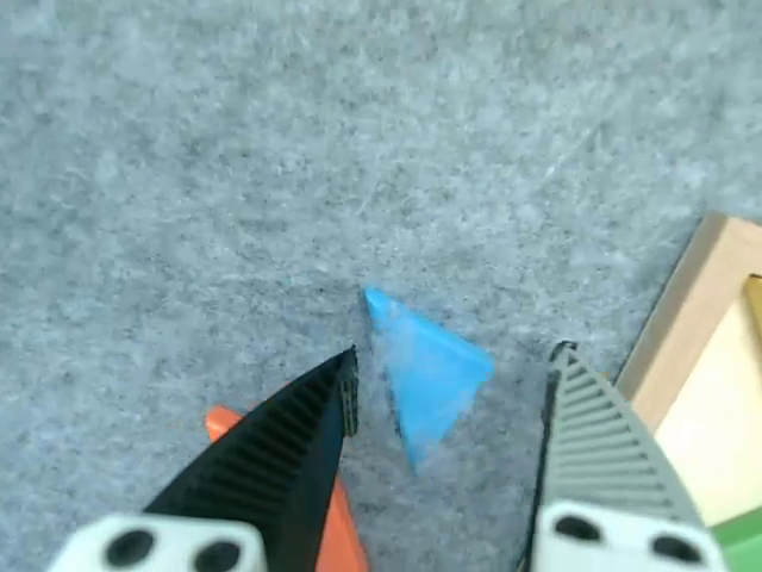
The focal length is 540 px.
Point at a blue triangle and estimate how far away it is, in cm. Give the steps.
Pixel: (437, 370)
Edge pixels: (388, 378), (482, 349)
Apparent span = sqrt((482 - 388)**2 + (378 - 349)**2) = 98 px
Actual span ~ 2.4 cm
Depth = focal length * actual span / apparent span = 540 * 2.4 / 98 = 13.2 cm
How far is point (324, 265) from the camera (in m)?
0.125
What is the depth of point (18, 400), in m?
0.136
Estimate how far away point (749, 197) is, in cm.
12.1
